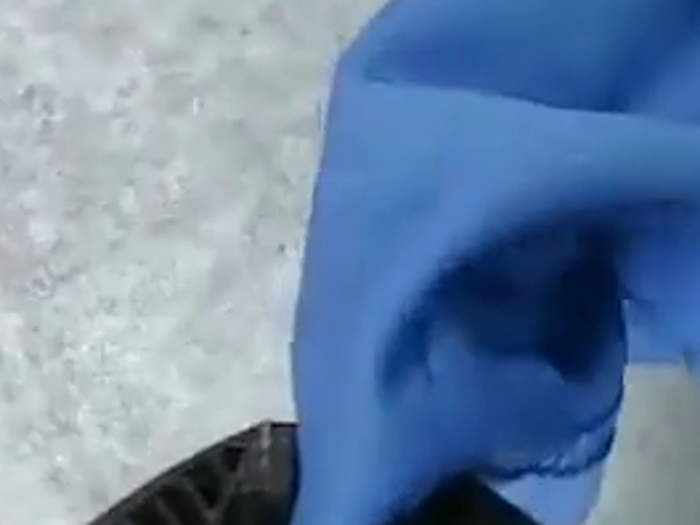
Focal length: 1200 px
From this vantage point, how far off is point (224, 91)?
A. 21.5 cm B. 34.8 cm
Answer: A. 21.5 cm
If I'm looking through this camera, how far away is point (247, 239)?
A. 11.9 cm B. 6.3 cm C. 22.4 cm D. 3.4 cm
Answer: C. 22.4 cm
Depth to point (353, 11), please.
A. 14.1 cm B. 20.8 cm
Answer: B. 20.8 cm
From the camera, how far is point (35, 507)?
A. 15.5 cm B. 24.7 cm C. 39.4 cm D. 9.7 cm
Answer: B. 24.7 cm
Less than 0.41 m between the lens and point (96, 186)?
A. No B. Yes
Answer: B. Yes
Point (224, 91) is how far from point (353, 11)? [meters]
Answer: 0.028 m
